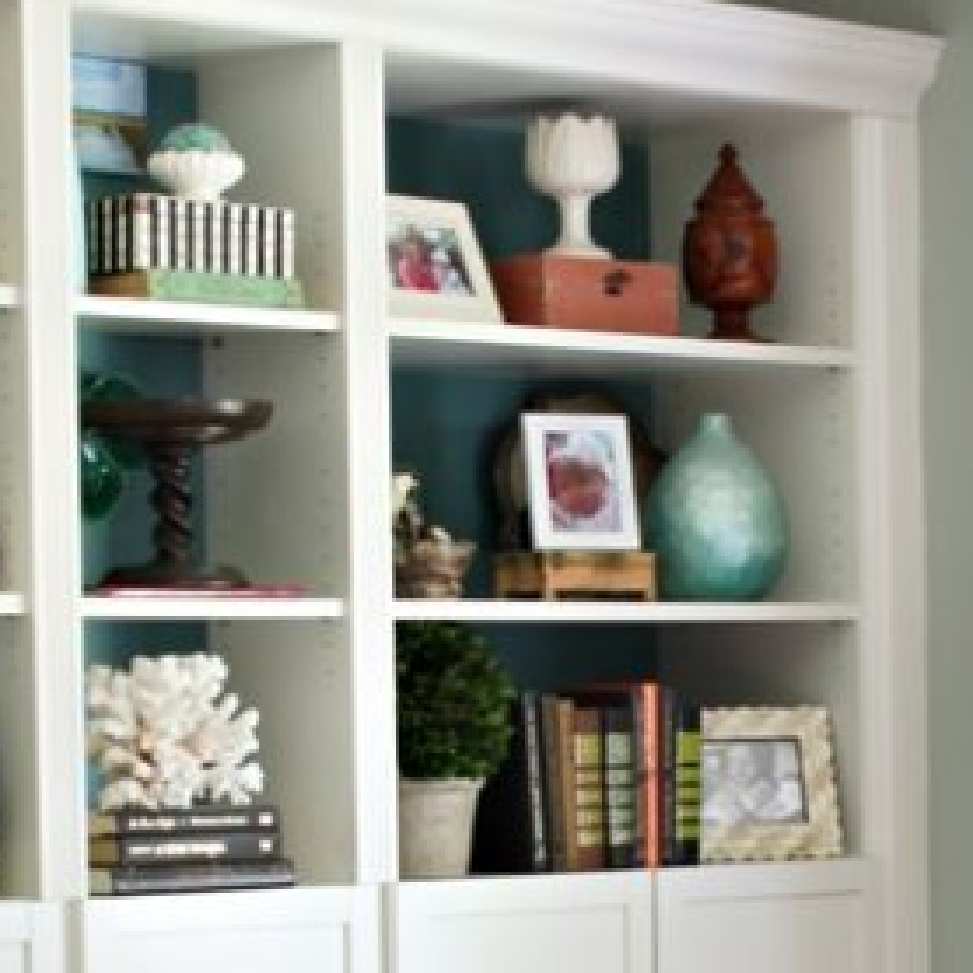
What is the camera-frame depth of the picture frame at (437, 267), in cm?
483.6
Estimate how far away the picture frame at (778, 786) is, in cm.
509.4
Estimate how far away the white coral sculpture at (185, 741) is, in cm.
444.9
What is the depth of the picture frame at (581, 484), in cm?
500.8
